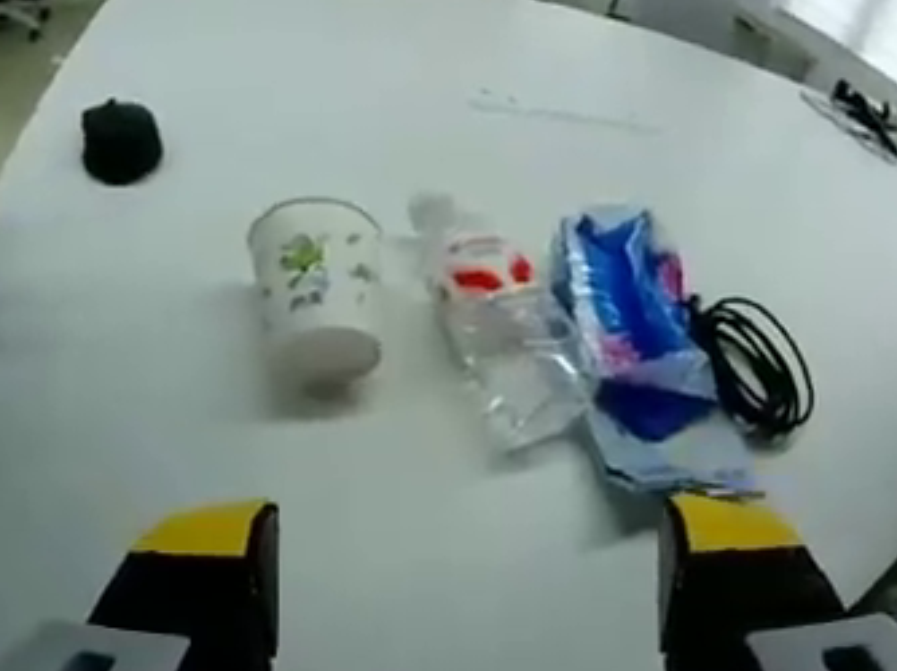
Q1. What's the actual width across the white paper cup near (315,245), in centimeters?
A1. The white paper cup near (315,245): about 5.7cm.

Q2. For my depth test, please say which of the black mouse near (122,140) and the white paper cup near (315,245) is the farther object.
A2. It would be the black mouse.

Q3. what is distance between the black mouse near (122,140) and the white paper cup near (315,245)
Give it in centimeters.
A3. roughly 20.3cm

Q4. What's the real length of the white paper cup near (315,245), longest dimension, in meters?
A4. 0.096m end to end.

